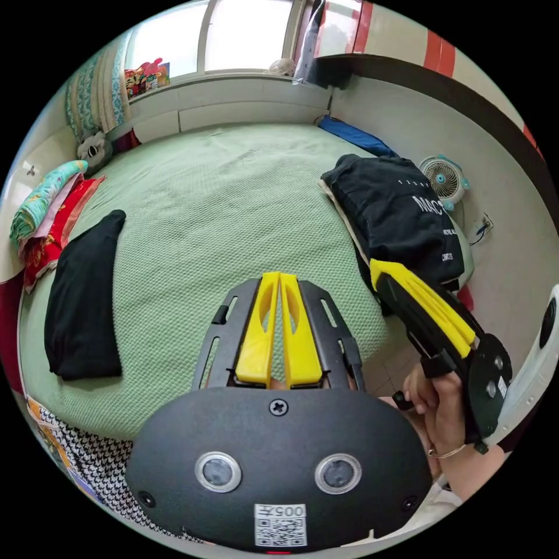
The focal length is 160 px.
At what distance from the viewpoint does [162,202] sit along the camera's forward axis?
36.3cm

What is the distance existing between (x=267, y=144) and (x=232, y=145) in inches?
7.39

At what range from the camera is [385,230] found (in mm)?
316

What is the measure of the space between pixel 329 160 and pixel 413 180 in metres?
0.421

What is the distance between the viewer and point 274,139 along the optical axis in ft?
2.461

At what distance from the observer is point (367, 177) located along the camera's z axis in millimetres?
384

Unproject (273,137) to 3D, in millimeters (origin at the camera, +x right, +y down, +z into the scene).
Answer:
(-58, -915, 778)

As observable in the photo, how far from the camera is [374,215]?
13.44 inches

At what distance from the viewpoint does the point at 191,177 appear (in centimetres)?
44.4

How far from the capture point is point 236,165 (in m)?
0.502

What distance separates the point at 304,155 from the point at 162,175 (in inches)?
24.48

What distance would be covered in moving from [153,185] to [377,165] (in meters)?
0.770

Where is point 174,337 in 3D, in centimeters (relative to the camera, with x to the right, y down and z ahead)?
(-16.3, 7.9, 20.8)

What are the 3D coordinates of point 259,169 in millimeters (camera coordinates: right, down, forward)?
(-83, -410, 496)

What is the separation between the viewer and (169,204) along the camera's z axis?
359 mm

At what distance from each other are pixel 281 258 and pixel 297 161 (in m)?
0.540

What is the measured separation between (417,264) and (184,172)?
77.5 cm

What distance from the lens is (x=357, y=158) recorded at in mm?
414
